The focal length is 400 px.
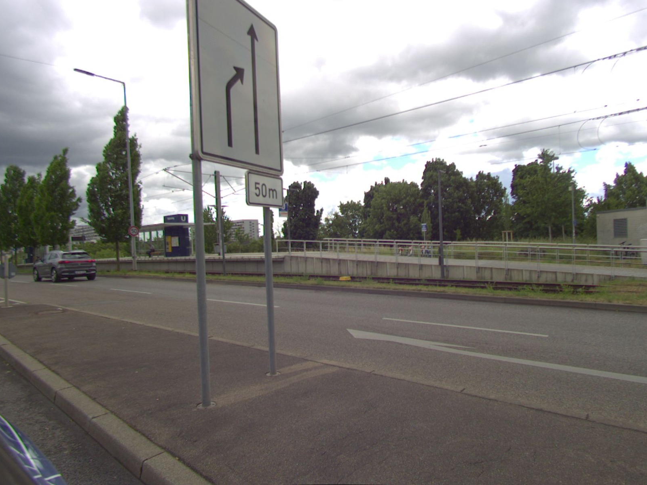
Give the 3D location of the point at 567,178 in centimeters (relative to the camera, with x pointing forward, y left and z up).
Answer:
(2903, -1798, 463)

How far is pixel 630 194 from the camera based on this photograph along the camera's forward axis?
125 feet

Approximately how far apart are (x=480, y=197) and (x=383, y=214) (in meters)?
11.4

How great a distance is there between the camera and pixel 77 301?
41.6 feet

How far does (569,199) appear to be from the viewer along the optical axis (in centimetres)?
2786

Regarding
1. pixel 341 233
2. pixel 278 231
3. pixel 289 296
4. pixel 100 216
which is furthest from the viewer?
pixel 278 231

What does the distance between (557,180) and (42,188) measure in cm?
3973

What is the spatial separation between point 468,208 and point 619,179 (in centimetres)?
1538

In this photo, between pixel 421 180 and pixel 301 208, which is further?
pixel 301 208

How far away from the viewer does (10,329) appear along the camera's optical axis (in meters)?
7.31

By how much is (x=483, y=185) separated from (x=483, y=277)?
33.9 metres

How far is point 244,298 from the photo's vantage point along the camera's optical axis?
1207 centimetres

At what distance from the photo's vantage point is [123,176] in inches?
1020

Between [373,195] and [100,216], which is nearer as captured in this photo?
[100,216]

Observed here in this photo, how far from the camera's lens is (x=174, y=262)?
32048 mm

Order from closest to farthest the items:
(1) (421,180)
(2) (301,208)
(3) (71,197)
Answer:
(3) (71,197), (1) (421,180), (2) (301,208)

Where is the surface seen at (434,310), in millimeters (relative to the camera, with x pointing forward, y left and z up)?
(8872, -2462, -1468)

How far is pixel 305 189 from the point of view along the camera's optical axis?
57663 millimetres

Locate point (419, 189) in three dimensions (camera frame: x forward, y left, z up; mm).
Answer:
(49099, -11809, 6346)

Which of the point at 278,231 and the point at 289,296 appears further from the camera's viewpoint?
the point at 278,231

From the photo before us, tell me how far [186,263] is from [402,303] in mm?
24295

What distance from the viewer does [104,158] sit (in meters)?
26.9

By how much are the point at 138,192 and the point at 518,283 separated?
2386cm
